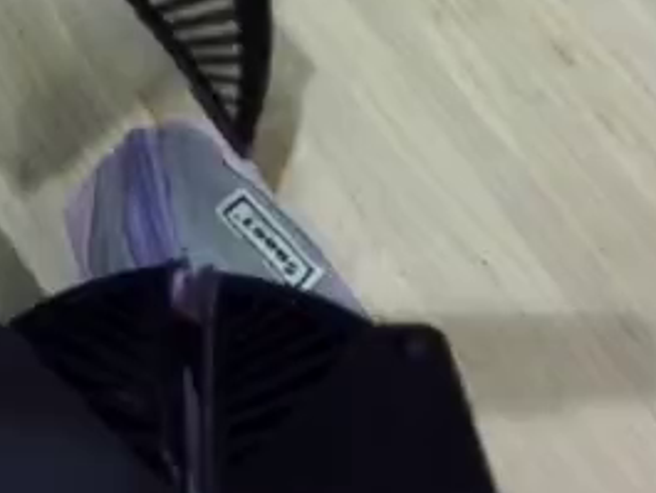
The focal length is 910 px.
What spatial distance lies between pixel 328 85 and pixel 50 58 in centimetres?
11.5

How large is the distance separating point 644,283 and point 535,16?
4.36 inches

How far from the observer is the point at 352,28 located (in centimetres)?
36.7

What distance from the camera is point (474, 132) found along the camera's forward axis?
1.198 ft

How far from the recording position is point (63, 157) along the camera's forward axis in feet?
1.172

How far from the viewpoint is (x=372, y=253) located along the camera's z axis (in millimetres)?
359

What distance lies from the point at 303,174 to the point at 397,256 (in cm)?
4.8

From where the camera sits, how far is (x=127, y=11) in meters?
0.364

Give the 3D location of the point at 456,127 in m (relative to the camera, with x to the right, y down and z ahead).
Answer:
(0.049, -0.047, 0.365)

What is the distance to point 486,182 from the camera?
363 millimetres

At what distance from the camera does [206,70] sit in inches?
10.48

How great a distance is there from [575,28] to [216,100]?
169 mm

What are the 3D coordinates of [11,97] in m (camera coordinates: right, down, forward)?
(-0.131, -0.062, 0.358)

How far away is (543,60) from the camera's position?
0.369m

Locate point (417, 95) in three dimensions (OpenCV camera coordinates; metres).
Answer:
(0.034, -0.060, 0.366)

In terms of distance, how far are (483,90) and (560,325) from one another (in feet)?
0.310

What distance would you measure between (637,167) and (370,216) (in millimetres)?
102

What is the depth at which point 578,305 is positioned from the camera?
1.182ft
